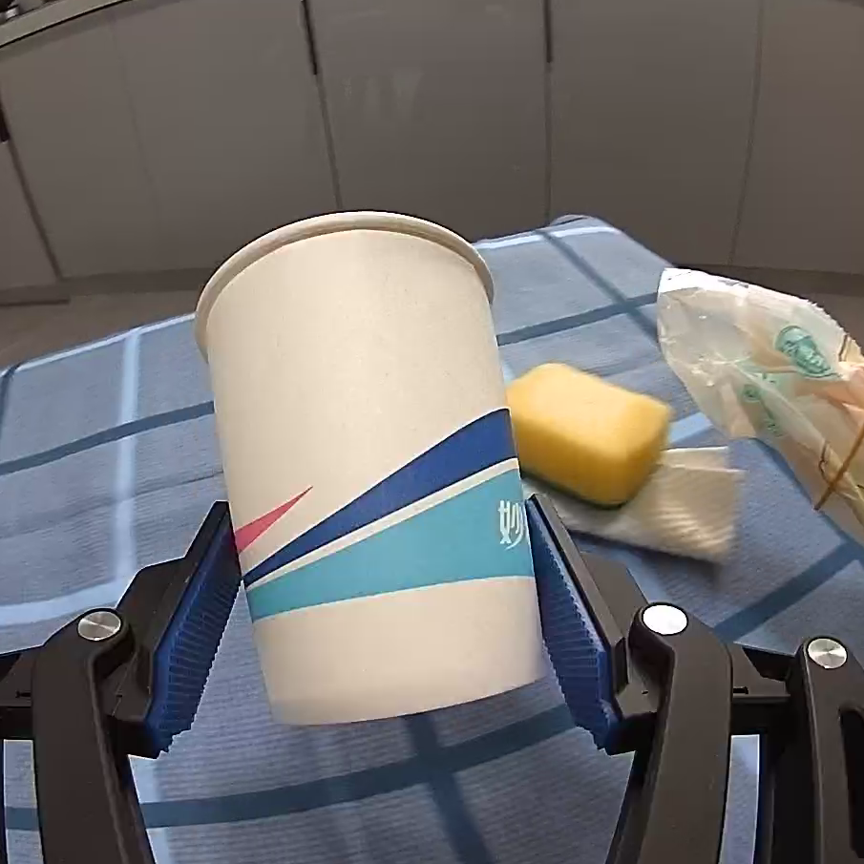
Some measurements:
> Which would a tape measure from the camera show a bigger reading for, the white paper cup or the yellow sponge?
the yellow sponge
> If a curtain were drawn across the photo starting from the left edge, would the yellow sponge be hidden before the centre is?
no
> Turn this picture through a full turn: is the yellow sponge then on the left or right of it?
right
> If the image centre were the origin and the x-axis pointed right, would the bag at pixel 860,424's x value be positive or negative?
positive
